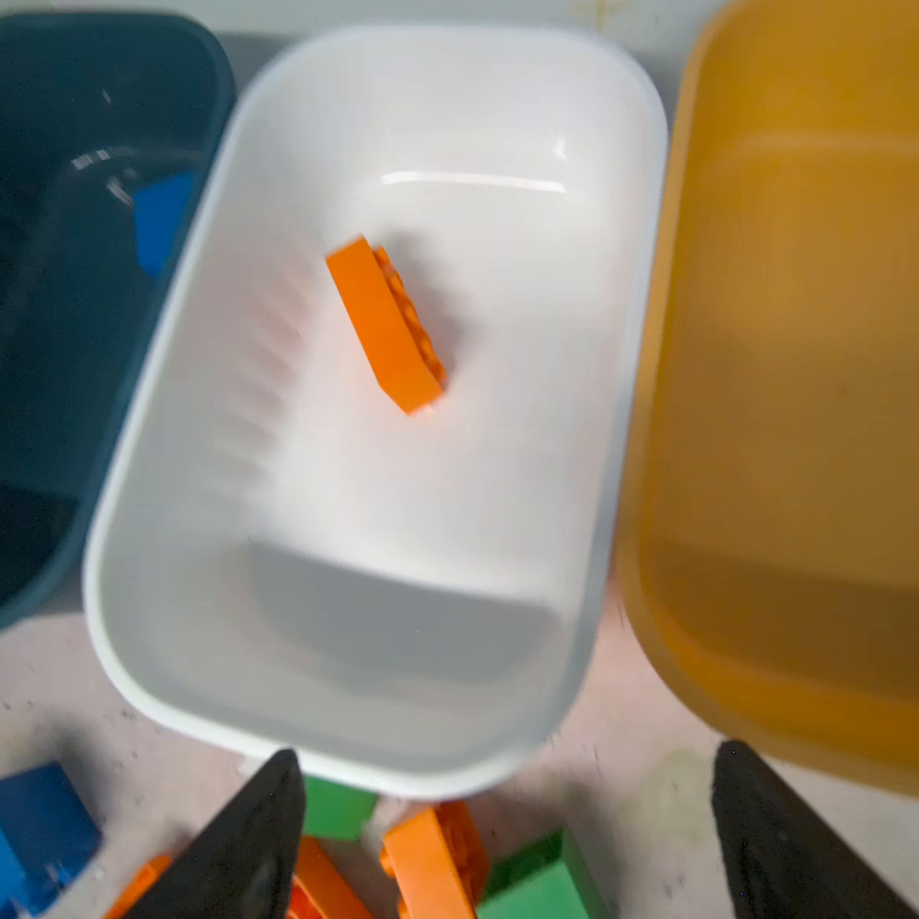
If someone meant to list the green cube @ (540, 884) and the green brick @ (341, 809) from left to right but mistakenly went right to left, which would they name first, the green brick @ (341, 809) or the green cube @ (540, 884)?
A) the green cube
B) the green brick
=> A) the green cube
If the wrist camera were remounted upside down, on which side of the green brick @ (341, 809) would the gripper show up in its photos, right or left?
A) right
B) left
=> B) left
